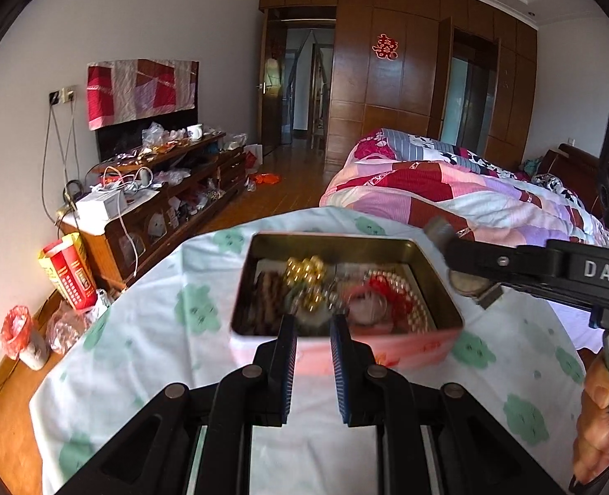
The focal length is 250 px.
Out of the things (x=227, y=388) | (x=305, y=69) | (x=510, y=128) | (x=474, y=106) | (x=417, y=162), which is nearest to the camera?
(x=227, y=388)

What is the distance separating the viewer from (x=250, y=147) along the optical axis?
265.2 cm

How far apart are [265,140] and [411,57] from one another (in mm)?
2170

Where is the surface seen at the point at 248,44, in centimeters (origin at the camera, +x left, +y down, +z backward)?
(64.4, -230.5, -214.2)

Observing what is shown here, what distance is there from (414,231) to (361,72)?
2898mm

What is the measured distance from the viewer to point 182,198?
4.683 feet

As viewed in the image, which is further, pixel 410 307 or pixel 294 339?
pixel 410 307

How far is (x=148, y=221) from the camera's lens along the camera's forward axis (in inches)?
42.25

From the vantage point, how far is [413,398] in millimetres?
62

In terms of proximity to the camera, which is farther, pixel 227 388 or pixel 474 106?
pixel 474 106

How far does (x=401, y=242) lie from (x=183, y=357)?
27.7 centimetres

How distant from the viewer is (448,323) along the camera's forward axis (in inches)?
8.22

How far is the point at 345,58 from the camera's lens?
2362mm

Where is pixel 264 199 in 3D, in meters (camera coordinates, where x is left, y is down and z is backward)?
(0.321, -0.383, -2.009)

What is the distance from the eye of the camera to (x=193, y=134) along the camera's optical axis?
1317 mm

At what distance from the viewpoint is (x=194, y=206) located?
1509 millimetres

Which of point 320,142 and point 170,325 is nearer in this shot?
point 170,325

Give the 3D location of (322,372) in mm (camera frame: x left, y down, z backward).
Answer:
(-14, 104, -193)

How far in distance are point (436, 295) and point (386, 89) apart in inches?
119.10

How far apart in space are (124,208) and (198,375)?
98.3 centimetres

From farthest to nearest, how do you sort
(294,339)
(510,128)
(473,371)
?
(510,128) → (473,371) → (294,339)

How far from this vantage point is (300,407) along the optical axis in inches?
6.61

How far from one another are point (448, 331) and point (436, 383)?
0.176 ft
